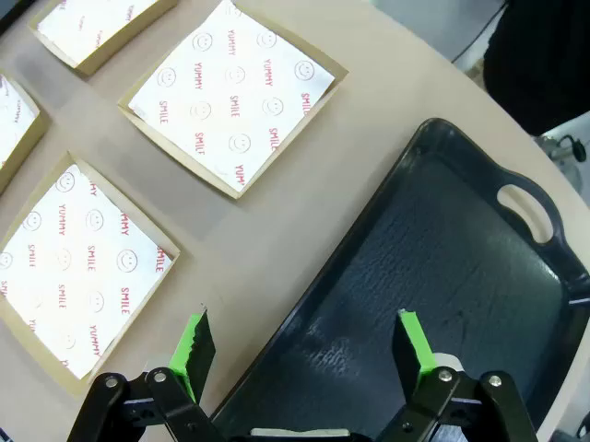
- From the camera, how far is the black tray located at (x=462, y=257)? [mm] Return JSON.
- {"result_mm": 267}
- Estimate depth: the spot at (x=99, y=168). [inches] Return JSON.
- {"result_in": 9.5}
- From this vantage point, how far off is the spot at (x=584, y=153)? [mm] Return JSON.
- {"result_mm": 863}
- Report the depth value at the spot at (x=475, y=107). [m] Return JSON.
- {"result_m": 0.293}
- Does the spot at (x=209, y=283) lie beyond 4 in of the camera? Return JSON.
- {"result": true}
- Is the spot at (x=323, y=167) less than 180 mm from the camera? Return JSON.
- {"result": false}
